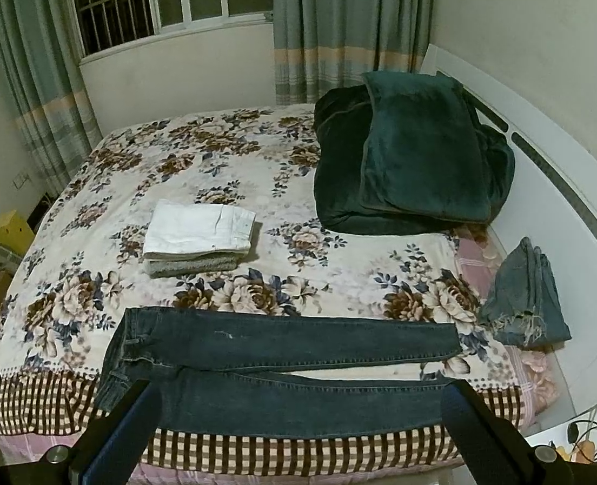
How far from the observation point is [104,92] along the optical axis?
6.271 feet

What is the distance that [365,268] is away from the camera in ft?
3.23

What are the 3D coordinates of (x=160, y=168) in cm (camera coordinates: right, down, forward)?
(-63.1, -35.2, 141.7)

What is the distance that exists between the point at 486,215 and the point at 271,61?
1582 mm

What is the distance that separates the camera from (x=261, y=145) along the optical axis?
1.49m

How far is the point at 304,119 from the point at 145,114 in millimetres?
1201

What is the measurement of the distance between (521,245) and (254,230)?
2.963ft

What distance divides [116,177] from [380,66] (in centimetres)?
159.8

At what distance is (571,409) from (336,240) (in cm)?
93.4

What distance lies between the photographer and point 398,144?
1.01 metres

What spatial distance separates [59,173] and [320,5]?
2178 mm

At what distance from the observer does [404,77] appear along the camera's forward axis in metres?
1.17

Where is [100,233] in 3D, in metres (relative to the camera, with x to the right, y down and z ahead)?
(-0.757, -0.057, 1.119)

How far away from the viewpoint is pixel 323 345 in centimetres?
79.6

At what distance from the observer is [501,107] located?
1.07 m

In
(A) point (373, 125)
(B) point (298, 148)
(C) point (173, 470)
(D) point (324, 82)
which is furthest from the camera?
(D) point (324, 82)

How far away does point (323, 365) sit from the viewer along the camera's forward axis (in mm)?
755

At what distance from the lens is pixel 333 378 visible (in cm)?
73.3

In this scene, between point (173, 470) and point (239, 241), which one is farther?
point (239, 241)

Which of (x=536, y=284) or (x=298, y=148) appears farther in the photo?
(x=298, y=148)

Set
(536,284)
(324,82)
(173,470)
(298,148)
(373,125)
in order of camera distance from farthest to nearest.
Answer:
(324,82) > (298,148) > (373,125) > (536,284) > (173,470)

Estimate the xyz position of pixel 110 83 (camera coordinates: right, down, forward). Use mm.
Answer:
(-1301, -1163, 1878)

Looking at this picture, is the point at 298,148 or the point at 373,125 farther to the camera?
the point at 298,148
